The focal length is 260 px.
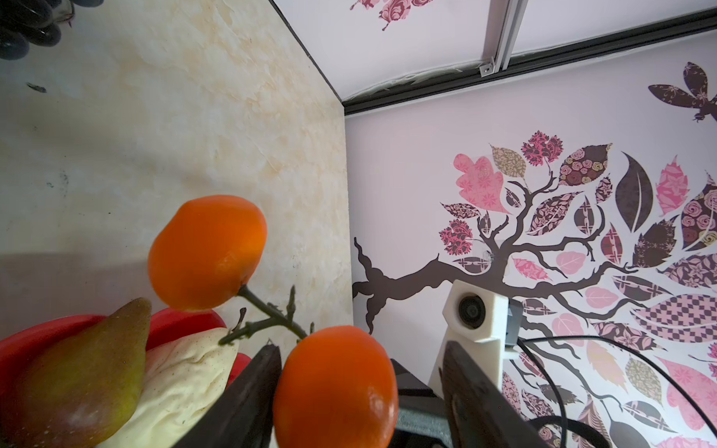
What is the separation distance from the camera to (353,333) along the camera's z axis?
83mm

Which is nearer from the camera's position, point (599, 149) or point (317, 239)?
point (317, 239)

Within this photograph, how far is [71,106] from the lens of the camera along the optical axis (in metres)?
0.179

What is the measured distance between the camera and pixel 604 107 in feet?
1.924

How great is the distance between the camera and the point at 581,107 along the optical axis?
60.2 centimetres

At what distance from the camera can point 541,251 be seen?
23.76 inches

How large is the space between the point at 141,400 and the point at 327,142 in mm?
531

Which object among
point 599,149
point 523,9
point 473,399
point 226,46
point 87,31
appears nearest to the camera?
point 473,399

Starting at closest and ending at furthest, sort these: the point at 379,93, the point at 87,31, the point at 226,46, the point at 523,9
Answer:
the point at 87,31
the point at 226,46
the point at 523,9
the point at 379,93

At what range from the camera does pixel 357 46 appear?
0.594 meters

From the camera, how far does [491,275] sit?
25.01 inches

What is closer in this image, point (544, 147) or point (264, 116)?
point (264, 116)

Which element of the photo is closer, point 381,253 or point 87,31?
point 87,31

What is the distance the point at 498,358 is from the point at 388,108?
72.8cm

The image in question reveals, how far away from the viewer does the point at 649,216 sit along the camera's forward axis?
1.778ft

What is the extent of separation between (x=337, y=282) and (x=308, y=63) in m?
0.452

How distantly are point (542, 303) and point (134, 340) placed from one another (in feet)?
2.317

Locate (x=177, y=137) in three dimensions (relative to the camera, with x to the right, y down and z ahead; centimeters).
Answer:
(-17.8, -8.0, 25.2)

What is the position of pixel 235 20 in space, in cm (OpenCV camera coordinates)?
(-16.4, -25.6, 33.8)

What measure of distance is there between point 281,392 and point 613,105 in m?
0.839

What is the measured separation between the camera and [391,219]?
2.410 feet

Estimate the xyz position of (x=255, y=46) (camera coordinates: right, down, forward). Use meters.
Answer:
(-0.152, -0.246, 0.375)

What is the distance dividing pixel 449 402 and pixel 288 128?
1.455 feet
